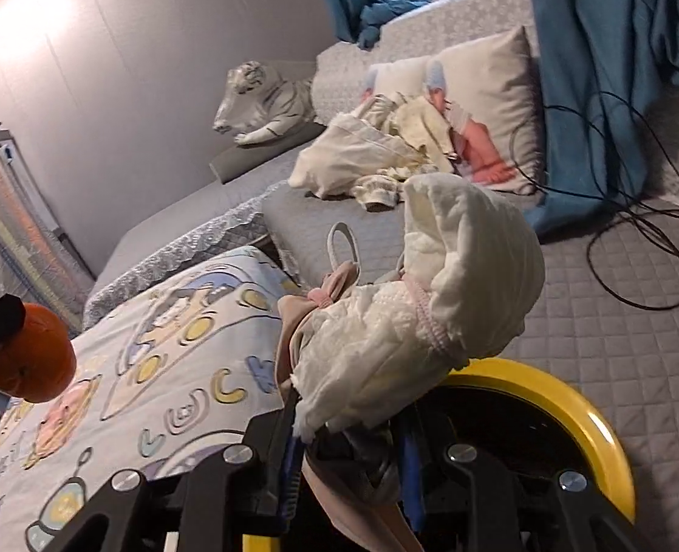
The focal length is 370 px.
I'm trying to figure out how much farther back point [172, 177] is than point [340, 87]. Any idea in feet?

1.5 feet

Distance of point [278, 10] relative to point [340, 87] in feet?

3.0 feet

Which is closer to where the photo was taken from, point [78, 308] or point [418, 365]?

point [418, 365]

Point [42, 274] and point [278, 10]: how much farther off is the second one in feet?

1.2 feet

